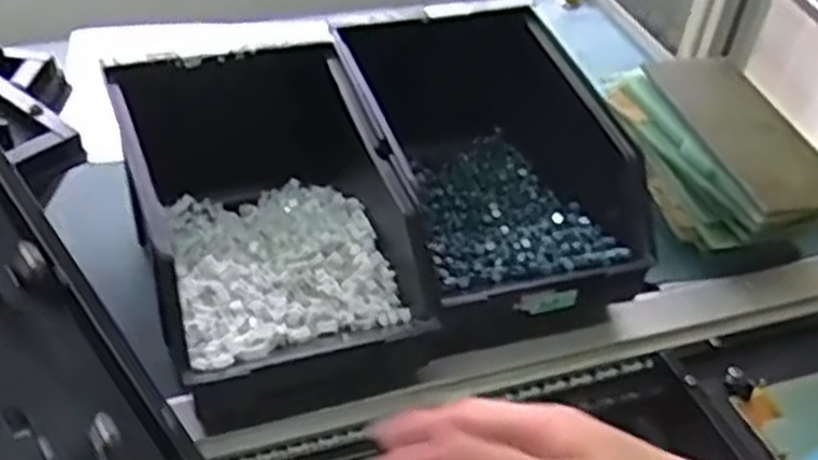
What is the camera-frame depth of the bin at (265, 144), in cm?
54.1
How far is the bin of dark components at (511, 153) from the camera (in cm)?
58.2
